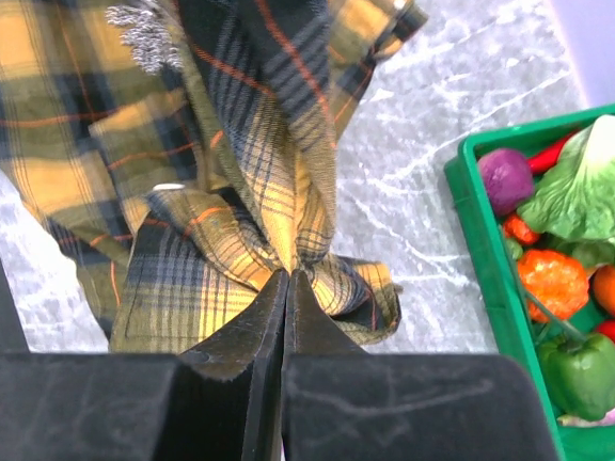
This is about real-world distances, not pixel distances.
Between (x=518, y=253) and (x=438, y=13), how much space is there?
12.25 inches

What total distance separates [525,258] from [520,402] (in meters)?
0.476

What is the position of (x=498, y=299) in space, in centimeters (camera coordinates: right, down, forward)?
(20.7, 7.5, 45.5)

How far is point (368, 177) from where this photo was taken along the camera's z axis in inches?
18.50

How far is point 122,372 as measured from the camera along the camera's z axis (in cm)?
3.3

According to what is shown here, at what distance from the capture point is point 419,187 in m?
0.484

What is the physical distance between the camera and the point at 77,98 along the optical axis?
35.1cm

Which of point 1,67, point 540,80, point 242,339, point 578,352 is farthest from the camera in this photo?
point 540,80

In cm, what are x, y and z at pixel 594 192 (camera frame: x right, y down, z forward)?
(29.1, -3.9, 42.4)

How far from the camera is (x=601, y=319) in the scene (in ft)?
1.698

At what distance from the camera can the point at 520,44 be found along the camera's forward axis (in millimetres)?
548

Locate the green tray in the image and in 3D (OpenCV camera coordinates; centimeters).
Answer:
(479,240), at (19.0, 1.1, 46.3)

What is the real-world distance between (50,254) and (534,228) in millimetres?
489

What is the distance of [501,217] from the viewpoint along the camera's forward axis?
1.618ft

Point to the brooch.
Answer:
(144, 32)

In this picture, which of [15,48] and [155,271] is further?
[15,48]

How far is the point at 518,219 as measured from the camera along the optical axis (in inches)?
18.59

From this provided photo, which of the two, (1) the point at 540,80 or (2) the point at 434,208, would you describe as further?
(1) the point at 540,80

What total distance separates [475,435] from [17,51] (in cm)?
43.1
